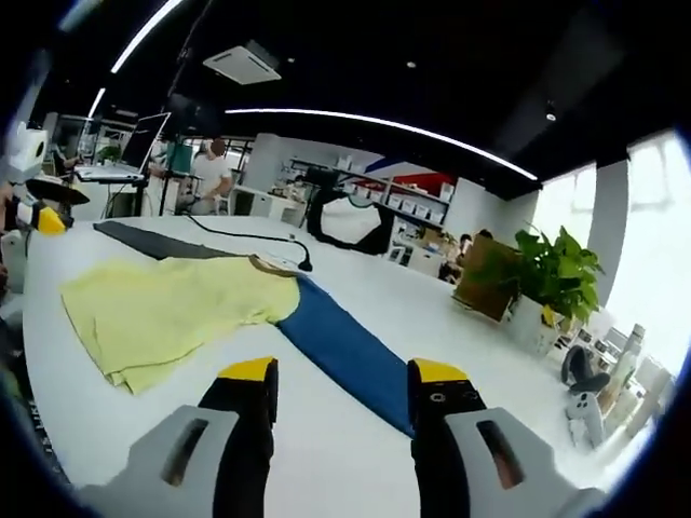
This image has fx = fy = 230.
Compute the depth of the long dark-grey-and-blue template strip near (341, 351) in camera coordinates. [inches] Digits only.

11.0

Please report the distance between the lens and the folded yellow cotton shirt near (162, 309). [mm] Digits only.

215

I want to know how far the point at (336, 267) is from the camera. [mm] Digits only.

686

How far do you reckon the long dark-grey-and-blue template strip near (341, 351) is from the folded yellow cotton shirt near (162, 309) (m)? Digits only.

0.241

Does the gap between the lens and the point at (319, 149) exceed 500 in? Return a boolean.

false

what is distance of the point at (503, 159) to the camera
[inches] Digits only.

114.9

